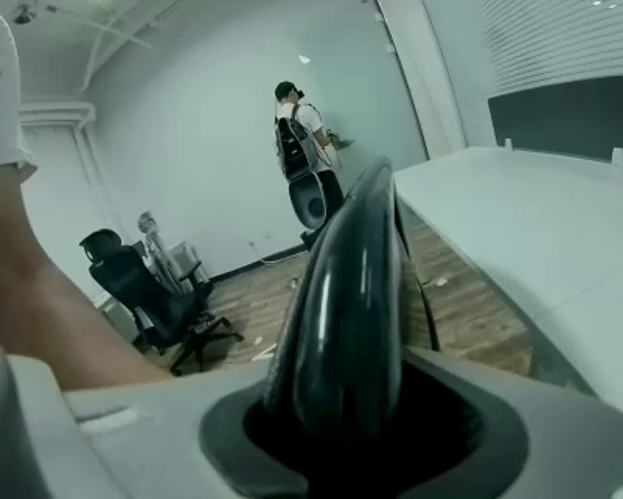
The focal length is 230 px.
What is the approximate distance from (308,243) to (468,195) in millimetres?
2194

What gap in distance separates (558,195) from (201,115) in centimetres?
312.0

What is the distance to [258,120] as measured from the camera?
2339mm

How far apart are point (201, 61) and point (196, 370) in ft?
10.08

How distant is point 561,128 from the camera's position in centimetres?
41.8

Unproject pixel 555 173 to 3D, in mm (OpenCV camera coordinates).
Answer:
(668, -208, 408)

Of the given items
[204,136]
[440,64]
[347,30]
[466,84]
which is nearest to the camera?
[466,84]

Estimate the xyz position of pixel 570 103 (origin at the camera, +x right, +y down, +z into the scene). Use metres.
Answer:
(0.742, -0.435, 0.342)

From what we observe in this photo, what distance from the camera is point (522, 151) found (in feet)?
2.15

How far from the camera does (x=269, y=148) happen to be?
2.44 m

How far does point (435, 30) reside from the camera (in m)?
0.89

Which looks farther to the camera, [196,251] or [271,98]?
[196,251]

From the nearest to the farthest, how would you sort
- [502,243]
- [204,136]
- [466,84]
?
[502,243], [466,84], [204,136]

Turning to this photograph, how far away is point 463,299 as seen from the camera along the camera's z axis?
1.14m

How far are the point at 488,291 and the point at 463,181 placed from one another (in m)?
0.80

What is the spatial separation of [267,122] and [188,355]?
229.9cm

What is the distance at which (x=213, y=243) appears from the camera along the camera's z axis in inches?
119.01

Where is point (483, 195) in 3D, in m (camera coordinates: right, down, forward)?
(0.461, -0.145, 0.509)

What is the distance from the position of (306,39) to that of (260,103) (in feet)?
2.69

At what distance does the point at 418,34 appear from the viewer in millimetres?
1125

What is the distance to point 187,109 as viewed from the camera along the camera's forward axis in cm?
241.9

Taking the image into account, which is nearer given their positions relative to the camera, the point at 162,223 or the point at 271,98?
the point at 271,98

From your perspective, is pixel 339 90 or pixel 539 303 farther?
pixel 339 90
